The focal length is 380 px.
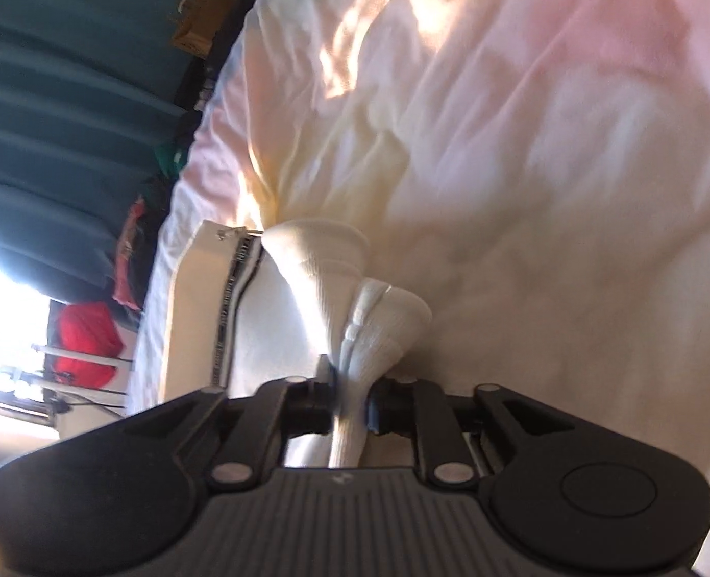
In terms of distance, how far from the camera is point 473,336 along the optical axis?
0.155 metres

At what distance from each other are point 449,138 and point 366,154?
7.3cm

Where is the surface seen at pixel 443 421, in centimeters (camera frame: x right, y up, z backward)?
(1.9, -2.9, -7.7)

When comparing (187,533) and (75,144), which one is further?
(75,144)

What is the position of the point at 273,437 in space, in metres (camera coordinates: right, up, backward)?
(-0.016, -0.030, -0.071)

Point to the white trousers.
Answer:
(364,305)

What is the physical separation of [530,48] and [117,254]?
1.505m

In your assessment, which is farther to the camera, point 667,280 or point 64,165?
point 64,165

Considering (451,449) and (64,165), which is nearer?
(451,449)

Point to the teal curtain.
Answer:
(32, 111)

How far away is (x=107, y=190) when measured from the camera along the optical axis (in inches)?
50.11

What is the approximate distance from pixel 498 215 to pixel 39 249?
5.419 feet

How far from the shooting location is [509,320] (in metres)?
0.143

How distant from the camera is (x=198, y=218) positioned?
461mm

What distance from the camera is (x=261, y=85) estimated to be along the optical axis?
384 millimetres

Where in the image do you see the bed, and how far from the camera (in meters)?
(542,111), 0.141 meters

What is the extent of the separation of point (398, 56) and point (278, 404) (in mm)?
243

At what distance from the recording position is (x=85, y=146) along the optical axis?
116.5 centimetres

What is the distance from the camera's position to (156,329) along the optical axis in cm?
52.9

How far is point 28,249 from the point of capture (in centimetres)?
109.8
